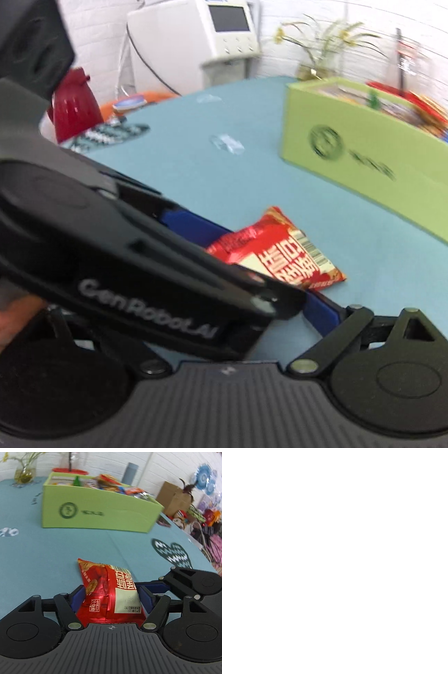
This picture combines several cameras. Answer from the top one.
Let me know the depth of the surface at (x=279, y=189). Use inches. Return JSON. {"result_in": 9.8}
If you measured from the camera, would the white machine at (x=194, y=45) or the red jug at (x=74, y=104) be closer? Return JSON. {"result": "red jug"}
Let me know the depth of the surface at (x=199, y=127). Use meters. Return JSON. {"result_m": 0.373}
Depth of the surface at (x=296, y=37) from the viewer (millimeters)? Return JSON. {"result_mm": 604}
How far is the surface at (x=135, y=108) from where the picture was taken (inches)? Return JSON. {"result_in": 26.9}
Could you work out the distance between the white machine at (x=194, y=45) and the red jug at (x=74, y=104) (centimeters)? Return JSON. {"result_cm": 38.1}
